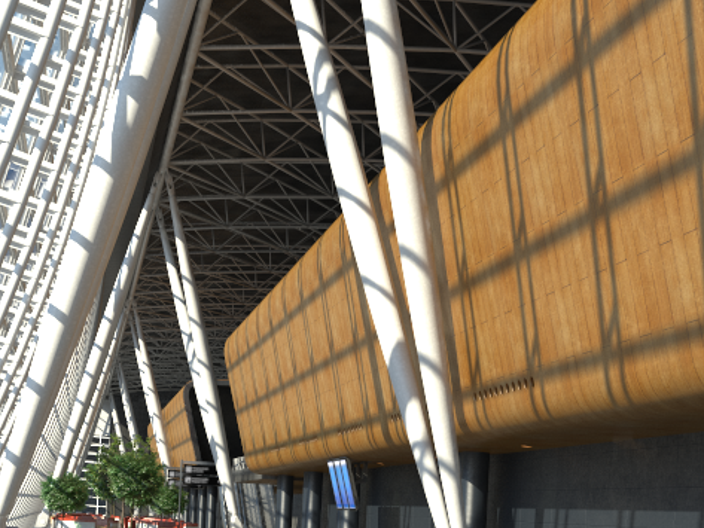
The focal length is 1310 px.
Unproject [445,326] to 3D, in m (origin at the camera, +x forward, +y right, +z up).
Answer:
(21.64, 1.53, -1.01)

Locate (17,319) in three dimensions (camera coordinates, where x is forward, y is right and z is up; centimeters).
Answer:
(2108, -522, -89)

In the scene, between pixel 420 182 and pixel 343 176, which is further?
pixel 343 176

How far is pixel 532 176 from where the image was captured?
17.0 m

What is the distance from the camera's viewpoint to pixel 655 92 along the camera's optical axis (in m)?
13.5

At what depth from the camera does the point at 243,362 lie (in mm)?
45444

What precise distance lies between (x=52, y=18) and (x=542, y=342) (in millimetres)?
7387

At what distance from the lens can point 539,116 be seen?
16.5 meters

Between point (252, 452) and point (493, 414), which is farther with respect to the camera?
point (252, 452)

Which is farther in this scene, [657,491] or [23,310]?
[23,310]

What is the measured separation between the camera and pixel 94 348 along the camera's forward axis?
170 ft

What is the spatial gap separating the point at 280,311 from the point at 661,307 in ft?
76.4

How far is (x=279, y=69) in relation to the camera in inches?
1915

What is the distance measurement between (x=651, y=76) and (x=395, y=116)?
24.9 ft

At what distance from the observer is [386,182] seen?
2406cm

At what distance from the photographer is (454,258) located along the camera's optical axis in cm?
2064

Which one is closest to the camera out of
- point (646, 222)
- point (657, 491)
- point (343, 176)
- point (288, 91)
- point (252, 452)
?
point (646, 222)

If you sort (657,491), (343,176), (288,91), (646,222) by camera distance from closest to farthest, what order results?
(646,222) → (657,491) → (343,176) → (288,91)

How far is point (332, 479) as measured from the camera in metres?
34.0

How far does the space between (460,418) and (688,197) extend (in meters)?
9.27

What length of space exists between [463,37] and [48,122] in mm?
31074

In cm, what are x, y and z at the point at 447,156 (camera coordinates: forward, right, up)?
(2028, 144, 157)

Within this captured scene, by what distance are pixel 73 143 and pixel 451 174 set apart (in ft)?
20.0
